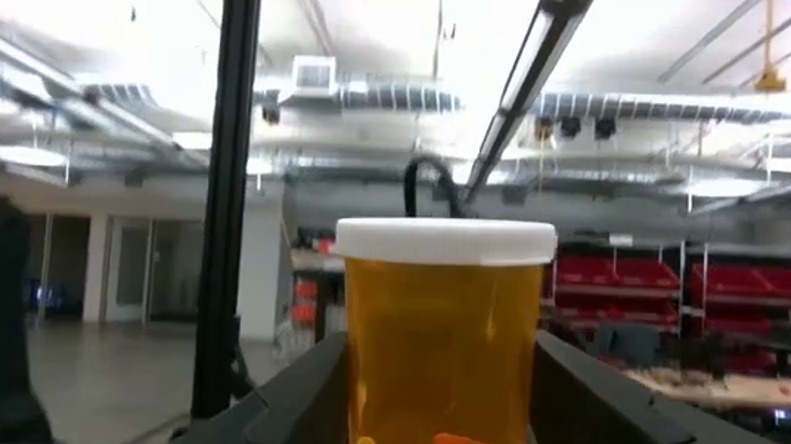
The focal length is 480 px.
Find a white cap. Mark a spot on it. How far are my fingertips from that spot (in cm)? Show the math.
Where the fingertips would meet: at (434, 349), depth ≈ 10.9 cm
White cap: at (406, 241), depth ≈ 8.5 cm
Forward = object depth − fingertip depth = 8.5 − 10.9 = -2.4 cm
Right of the fingertips ≈ -0.7 cm
Down from the fingertips ≈ -2.3 cm
Total distance = √(forward² + right² + down²) = √((-2.4)² + (-0.7)² + (-2.3)²) = 3.4 cm
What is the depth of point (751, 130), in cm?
401.5
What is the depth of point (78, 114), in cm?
427.3
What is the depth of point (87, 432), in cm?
305.0
